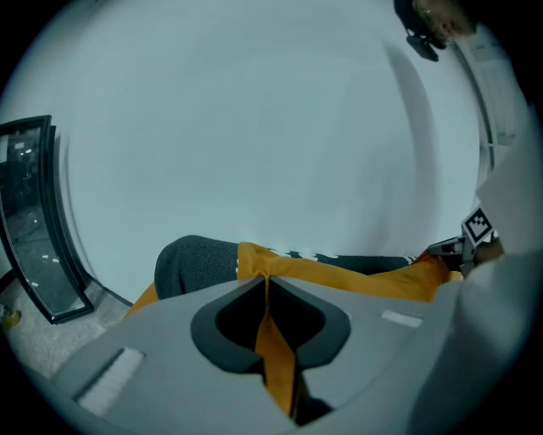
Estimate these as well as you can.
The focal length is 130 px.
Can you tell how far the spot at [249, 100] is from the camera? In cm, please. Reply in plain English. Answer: From the viewpoint of this photo, the spot at [249, 100] is 20.7 centimetres away.
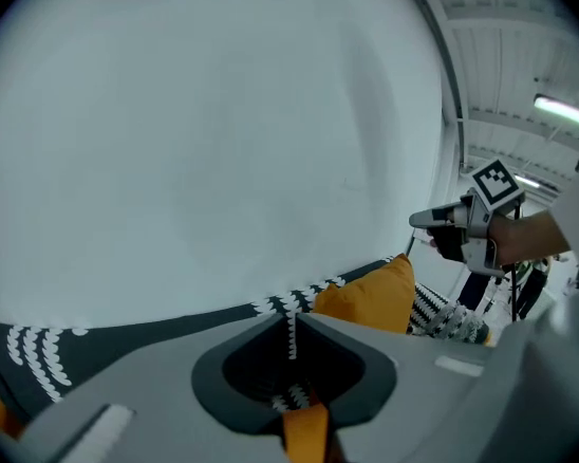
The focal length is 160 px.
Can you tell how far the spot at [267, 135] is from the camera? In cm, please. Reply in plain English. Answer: From the viewpoint of this photo, the spot at [267, 135] is 26.0 centimetres away.
